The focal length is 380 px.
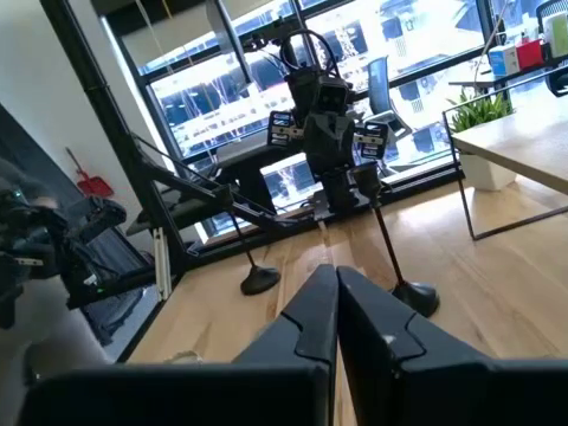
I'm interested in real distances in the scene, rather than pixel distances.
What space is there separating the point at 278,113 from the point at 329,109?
7.9 cm

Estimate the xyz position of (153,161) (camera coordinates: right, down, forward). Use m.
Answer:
(-0.264, -0.105, 0.792)

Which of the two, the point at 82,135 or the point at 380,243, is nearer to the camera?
the point at 380,243

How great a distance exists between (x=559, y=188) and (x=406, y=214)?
1.351ft

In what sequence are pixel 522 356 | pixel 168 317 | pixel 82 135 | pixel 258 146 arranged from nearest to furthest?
pixel 522 356
pixel 168 317
pixel 258 146
pixel 82 135

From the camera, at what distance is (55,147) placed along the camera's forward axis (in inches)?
138.06

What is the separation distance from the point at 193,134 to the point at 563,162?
3755 mm

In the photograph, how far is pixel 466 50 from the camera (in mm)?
3581

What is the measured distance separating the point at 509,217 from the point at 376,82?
3234 mm

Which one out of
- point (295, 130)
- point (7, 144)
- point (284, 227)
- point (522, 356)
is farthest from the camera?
point (7, 144)

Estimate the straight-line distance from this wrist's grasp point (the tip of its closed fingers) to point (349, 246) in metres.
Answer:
0.537

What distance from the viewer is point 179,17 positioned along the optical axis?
3.532 metres

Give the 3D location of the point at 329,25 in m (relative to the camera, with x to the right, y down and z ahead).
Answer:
(0.442, -1.807, 3.658)

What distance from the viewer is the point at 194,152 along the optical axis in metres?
3.830

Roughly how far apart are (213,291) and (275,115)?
0.318 meters

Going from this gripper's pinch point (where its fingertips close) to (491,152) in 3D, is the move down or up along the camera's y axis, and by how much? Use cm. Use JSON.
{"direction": "up", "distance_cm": 7.8}

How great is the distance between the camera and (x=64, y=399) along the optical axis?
3.6 cm

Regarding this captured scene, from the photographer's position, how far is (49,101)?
342.6 centimetres

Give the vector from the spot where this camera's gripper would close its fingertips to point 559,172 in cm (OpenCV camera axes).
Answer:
(18.1, -4.8, 15.5)

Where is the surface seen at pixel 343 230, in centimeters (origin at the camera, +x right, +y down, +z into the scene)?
(11.3, 3.2, 71.2)

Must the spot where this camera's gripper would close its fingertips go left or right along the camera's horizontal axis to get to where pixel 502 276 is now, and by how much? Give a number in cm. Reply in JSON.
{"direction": "right", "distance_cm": 22.7}

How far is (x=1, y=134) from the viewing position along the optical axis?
2.761 m

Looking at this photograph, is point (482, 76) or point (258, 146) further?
point (482, 76)

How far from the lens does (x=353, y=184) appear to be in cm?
75.3

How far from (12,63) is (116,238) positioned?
1.679 m

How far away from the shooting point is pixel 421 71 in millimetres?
3668

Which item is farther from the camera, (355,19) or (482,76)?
(355,19)
